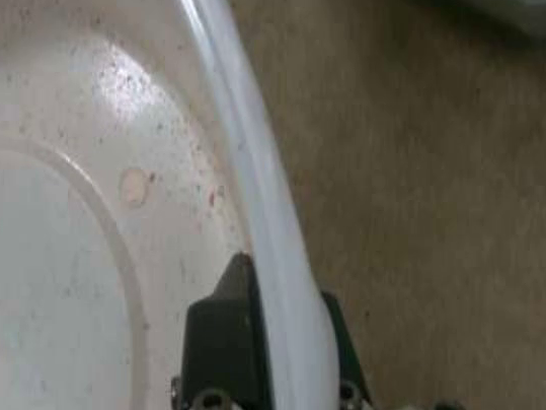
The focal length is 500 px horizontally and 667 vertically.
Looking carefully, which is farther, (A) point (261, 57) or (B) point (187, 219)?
(A) point (261, 57)

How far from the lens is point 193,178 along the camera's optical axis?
16.9 cm

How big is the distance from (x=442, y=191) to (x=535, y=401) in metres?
0.217

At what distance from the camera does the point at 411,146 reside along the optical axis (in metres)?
0.672

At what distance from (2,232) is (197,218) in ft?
0.250

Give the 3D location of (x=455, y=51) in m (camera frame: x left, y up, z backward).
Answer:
(-0.223, 0.141, -0.655)

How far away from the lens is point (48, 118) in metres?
0.177

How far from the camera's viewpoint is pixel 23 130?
0.586 feet

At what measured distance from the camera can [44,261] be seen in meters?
0.173

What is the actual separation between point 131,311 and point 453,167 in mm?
564

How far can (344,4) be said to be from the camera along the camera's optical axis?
69.7 centimetres

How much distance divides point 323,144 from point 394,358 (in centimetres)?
23.7

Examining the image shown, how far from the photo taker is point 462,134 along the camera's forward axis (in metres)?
0.654

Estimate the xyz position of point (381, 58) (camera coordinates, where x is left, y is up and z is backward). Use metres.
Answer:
(-0.140, 0.143, -0.683)

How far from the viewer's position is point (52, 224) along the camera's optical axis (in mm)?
174

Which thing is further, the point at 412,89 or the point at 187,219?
the point at 412,89

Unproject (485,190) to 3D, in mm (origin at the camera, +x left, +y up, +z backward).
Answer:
(-259, 12, -647)

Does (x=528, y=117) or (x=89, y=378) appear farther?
(x=528, y=117)

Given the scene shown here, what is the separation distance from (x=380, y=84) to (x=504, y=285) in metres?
0.243

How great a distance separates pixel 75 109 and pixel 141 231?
0.043 m

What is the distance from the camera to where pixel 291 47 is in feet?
2.361
